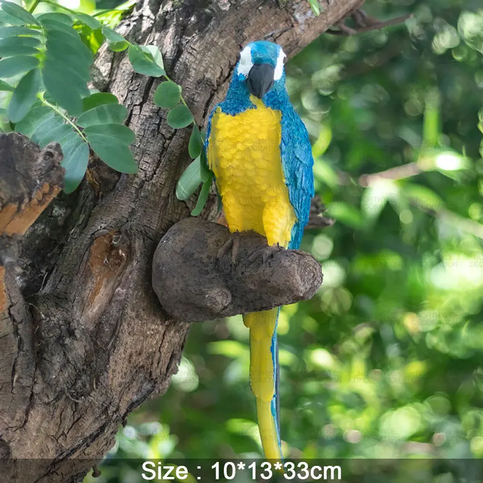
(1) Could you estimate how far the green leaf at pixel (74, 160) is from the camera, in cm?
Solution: Approximately 61.4 centimeters.
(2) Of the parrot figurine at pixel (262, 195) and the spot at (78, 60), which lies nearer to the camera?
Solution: the spot at (78, 60)
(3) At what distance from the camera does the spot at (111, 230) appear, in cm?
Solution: About 66.9 centimeters from the camera.
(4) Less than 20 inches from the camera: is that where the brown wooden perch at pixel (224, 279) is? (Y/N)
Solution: N
